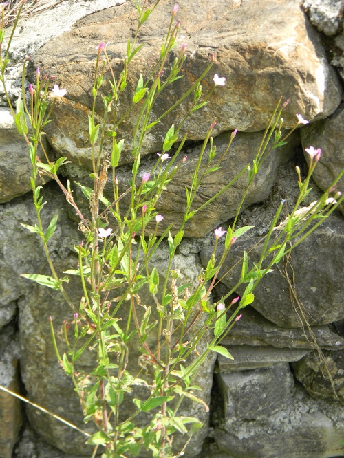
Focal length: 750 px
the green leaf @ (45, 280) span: 3.7 centimeters.
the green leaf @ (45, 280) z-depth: 59.5 centimeters.
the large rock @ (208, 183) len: 19.2 centimeters.
